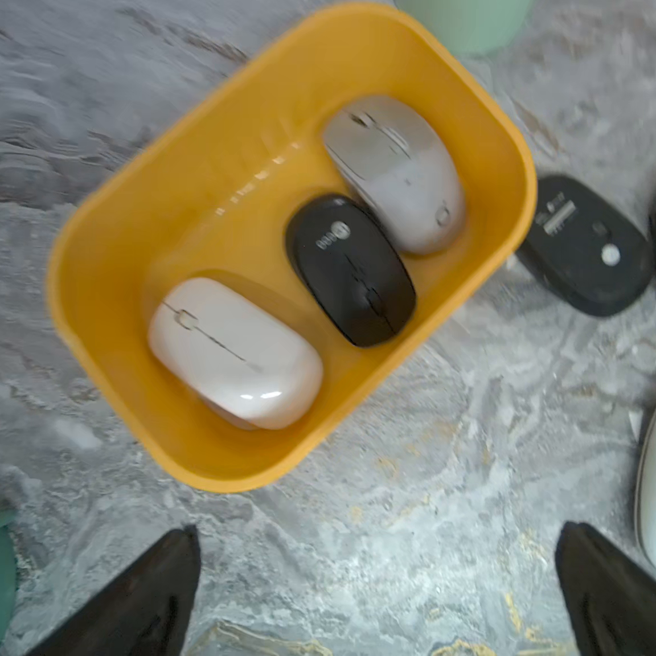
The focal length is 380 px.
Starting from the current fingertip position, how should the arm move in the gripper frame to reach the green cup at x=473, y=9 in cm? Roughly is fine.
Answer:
right: 6 centimeters, up: 14 centimeters, forward: 23 centimeters
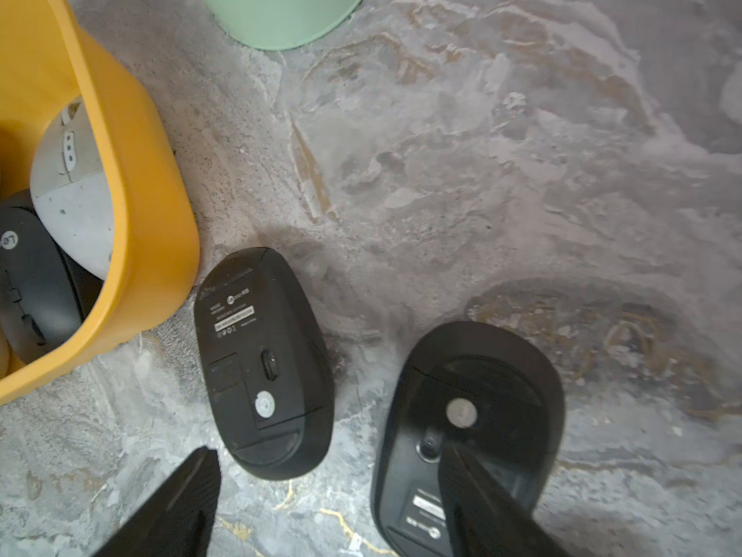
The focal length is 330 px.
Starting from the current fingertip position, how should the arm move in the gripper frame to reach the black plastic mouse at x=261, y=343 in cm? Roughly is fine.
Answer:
left: 3 centimeters, up: 0 centimeters, forward: 5 centimeters
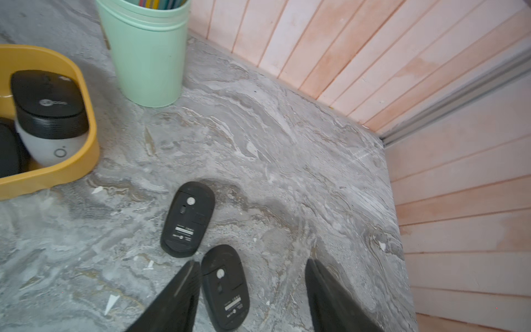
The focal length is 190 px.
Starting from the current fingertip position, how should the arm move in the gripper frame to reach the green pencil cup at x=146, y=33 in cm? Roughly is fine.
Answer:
left: 13 centimeters, up: 12 centimeters, forward: 21 centimeters
